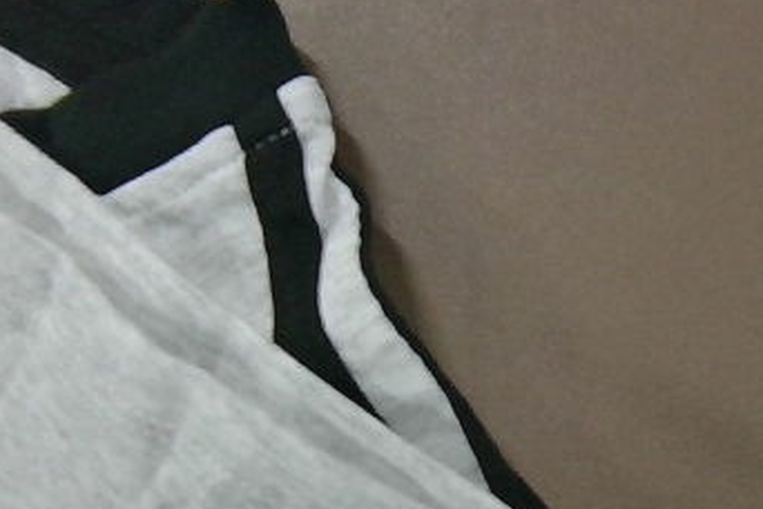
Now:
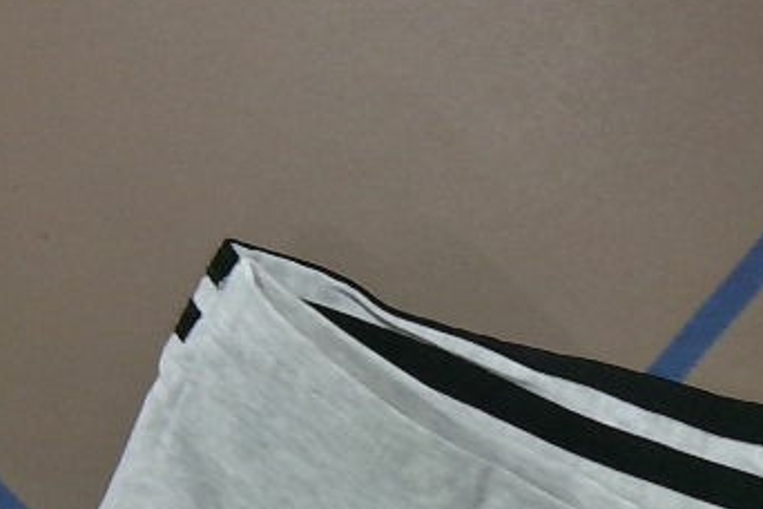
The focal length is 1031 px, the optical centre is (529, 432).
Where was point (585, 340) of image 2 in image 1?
out of view
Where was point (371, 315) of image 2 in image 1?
out of view
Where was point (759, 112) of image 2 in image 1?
out of view
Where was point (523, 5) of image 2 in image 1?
out of view
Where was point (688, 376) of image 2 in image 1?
out of view
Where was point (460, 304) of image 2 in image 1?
out of view
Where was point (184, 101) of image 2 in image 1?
out of view
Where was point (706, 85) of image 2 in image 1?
out of view
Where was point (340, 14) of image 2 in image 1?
out of view
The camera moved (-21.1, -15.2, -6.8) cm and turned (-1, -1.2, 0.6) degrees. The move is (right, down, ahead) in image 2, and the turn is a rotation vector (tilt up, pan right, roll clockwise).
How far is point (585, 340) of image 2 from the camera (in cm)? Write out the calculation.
Same point in image 1: out of view, so can't triangulate
Depth ≈ 30.4 cm
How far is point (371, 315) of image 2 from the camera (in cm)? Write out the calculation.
Same point in image 1: out of view, so can't triangulate
Depth ≈ 31.5 cm
